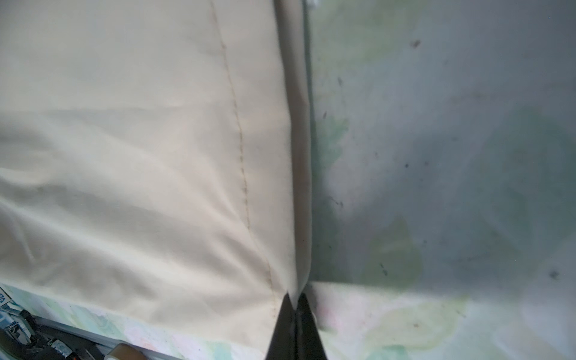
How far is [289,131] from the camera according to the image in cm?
7.5

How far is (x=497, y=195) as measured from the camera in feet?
0.21

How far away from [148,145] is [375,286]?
11.8cm

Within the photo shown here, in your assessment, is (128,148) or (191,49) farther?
(128,148)

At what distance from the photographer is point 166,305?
144 millimetres

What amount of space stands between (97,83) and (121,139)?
0.073 feet

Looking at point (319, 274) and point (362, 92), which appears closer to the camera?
point (362, 92)

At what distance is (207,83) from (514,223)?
112 mm

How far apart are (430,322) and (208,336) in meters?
0.14

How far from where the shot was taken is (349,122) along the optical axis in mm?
70

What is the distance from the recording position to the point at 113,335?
26.3cm

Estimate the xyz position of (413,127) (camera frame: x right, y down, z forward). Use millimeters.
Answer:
(39, -18, 65)

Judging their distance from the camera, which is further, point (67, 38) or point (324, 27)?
point (67, 38)

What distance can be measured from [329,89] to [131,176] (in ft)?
0.33

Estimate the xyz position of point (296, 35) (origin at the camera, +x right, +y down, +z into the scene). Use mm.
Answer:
(1, -44, 63)

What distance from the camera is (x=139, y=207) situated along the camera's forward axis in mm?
108

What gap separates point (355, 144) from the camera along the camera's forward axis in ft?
0.24

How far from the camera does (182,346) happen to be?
19.6 centimetres

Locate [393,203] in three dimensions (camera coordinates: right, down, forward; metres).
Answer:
(0.038, 0.006, 0.076)

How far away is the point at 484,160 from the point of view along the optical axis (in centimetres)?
6.2

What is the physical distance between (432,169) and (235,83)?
72 mm
